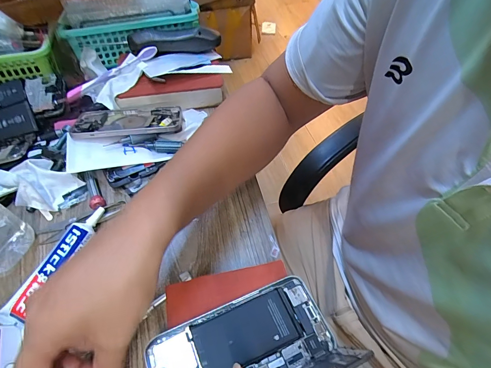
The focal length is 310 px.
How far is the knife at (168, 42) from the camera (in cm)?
48.6
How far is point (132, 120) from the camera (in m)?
0.432
